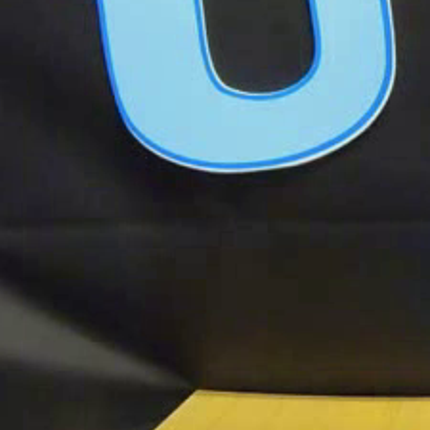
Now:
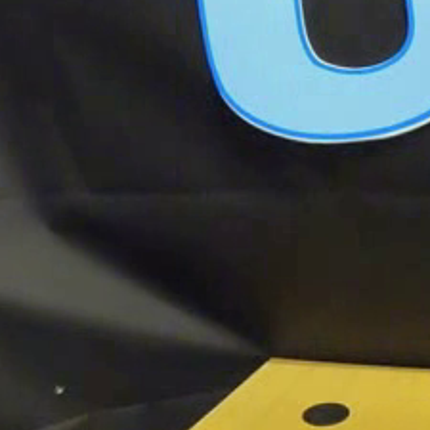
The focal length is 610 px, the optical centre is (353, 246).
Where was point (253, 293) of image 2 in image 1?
[171, 326]
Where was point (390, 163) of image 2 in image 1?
[301, 190]
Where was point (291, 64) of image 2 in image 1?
[196, 90]
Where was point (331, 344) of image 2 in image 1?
[254, 376]
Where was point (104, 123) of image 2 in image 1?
[12, 154]
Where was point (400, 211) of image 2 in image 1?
[313, 238]
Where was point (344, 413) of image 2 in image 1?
out of view
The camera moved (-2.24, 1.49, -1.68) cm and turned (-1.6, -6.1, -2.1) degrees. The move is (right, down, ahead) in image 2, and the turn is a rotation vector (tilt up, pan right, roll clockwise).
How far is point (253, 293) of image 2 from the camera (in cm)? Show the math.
Match in image 1: (171, 326)
Lens distortion: too large to triangulate
Depth by eye ≈ 72.9 cm
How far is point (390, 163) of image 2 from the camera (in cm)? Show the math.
Match in image 1: (301, 190)
Lens distortion: too large to triangulate
Depth by eye ≈ 60.4 cm
